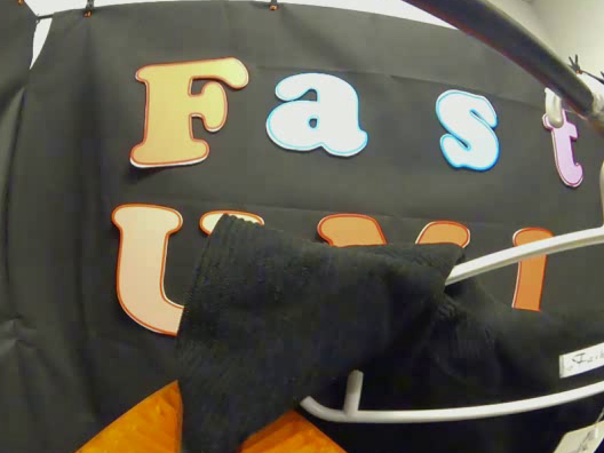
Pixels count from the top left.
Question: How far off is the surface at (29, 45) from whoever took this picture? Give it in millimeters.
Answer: ~706mm

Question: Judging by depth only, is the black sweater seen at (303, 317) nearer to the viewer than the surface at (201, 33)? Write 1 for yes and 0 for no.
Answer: 1

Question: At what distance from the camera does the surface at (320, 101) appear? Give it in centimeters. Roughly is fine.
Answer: ~85cm

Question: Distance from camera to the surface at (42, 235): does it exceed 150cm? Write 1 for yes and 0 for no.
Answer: 0

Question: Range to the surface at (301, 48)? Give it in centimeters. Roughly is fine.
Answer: ~88cm

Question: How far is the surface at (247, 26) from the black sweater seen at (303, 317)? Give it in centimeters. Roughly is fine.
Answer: ~101cm

